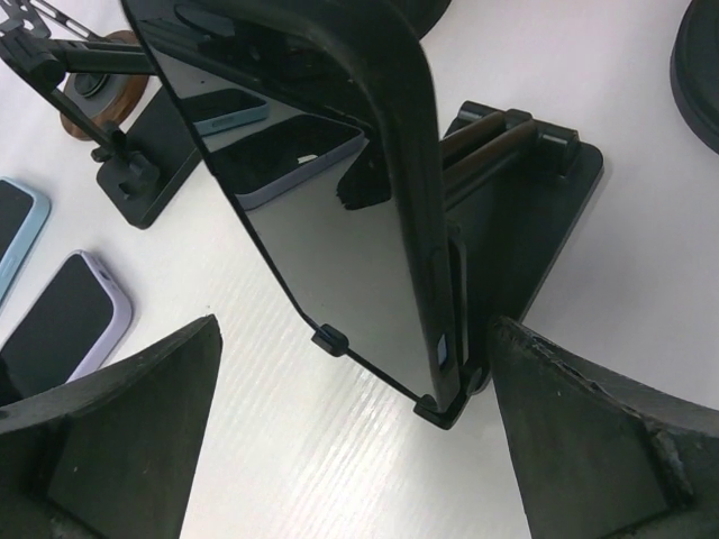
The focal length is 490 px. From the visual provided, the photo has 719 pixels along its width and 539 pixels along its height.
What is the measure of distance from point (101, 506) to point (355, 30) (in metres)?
0.085

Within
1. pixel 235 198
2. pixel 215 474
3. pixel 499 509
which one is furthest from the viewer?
pixel 215 474

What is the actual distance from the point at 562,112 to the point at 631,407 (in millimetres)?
169

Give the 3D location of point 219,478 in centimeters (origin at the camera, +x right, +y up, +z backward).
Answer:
(-6.8, -10.2, -23.5)

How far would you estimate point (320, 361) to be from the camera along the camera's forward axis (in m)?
0.230

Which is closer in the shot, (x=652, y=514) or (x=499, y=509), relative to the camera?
(x=652, y=514)

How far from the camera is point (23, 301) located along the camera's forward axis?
1.130ft

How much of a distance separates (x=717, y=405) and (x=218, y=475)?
210 millimetres

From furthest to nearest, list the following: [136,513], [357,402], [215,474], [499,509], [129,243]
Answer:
[129,243] → [215,474] → [357,402] → [499,509] → [136,513]

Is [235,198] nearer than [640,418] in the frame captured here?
No

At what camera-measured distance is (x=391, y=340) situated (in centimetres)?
14.9

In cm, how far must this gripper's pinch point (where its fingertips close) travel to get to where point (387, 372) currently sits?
4.3

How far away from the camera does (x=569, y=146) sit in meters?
0.185

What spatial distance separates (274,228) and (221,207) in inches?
6.24

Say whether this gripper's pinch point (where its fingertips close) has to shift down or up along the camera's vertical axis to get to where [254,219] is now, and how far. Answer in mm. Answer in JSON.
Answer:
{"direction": "up", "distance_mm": 32}

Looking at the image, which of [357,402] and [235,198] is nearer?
[235,198]

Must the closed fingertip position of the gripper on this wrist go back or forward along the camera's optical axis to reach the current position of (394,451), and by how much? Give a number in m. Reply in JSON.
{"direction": "forward", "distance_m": 0.053}

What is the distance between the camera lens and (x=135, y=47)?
10.60 inches

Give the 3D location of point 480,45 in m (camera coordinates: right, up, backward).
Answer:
(0.060, 0.112, -0.242)

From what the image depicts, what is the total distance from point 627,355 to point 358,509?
0.403 feet

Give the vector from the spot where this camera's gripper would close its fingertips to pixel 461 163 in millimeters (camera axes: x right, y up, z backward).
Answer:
(36, 53, -13)

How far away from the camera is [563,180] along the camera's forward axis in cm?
19.9

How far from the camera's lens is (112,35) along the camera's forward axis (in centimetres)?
38.1

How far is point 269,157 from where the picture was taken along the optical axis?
10.6 centimetres

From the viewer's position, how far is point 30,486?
0.064m

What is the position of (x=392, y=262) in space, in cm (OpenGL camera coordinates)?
(0.7, 0.2, -10.5)

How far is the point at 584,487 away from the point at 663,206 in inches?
5.54
